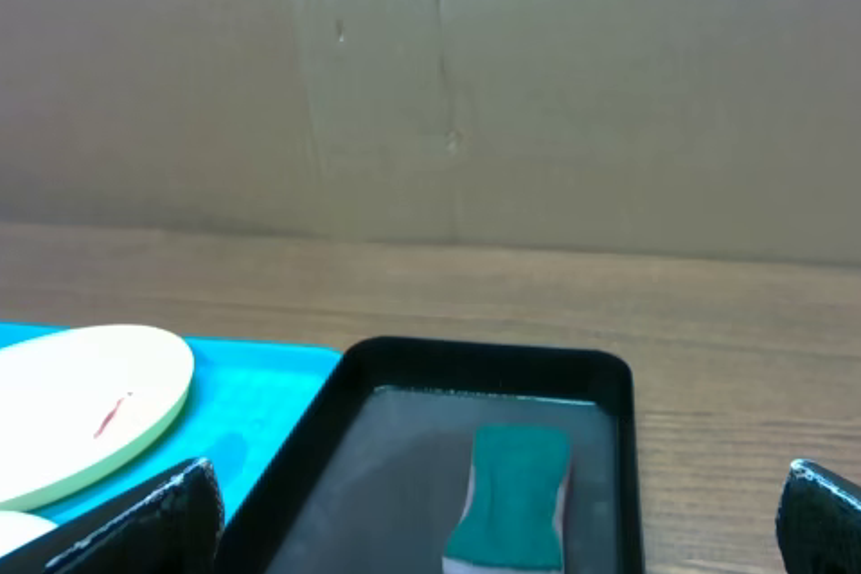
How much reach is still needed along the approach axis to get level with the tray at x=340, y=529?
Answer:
15.1 cm in the pointing direction.
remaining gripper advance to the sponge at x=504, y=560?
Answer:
11.0 cm in the pointing direction.
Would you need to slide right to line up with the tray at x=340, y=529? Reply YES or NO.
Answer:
NO
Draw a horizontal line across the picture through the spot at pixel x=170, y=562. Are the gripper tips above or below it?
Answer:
The gripper tips appear above the spot at pixel x=170, y=562 in the picture.
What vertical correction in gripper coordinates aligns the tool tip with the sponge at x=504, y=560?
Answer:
You'd move 14.9 cm down.
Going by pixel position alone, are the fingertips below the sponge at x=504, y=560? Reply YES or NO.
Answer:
NO.
